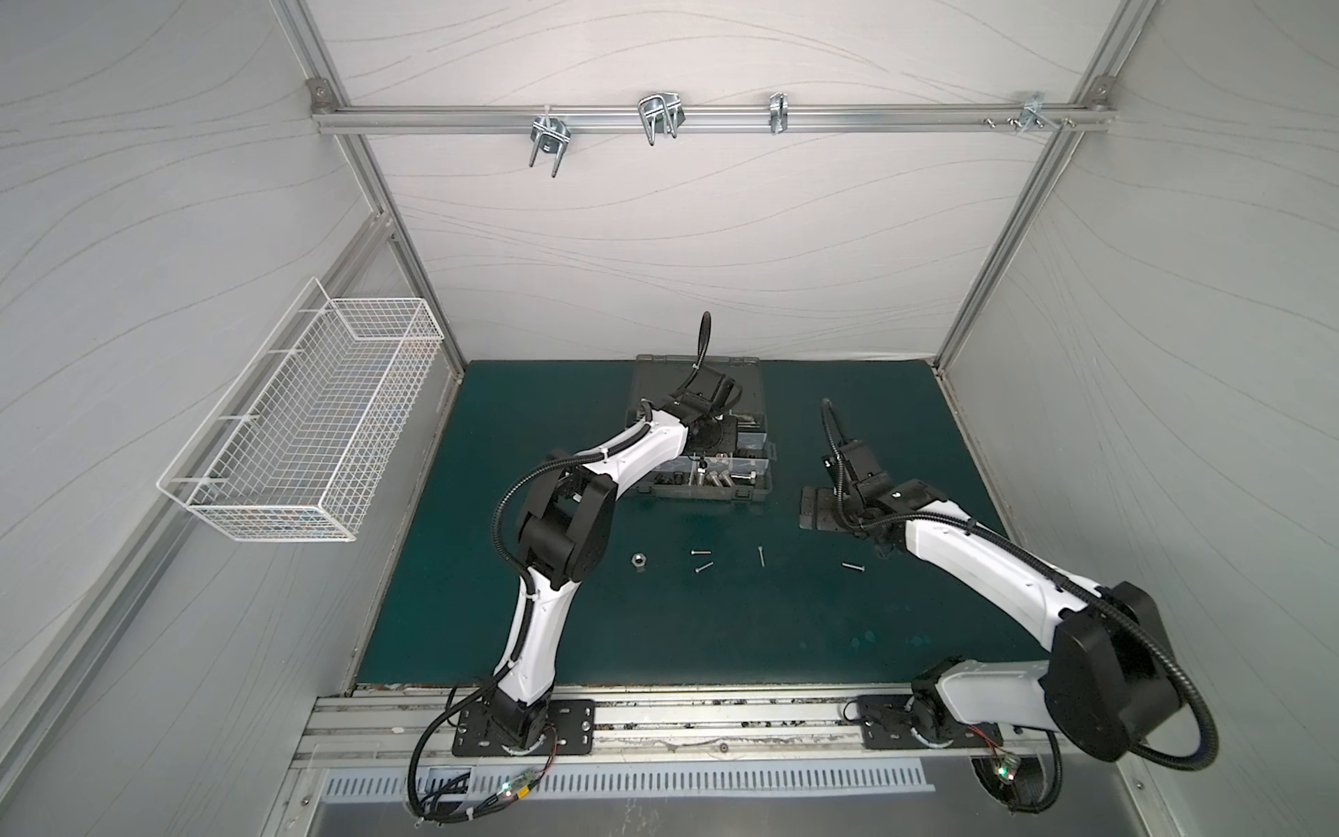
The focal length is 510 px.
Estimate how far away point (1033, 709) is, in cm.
51.7
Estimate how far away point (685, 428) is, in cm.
70.7
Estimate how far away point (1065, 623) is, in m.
0.43
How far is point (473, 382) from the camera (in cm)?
121.3
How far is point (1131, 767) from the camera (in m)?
0.72
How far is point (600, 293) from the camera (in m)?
1.12
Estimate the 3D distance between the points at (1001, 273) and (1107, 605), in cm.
83.4
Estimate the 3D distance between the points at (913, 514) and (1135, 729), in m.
0.25
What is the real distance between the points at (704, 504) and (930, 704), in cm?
49.2
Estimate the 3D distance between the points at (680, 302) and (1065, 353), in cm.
73.7
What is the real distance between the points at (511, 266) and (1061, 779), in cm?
124.4
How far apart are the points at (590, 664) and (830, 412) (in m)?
0.54
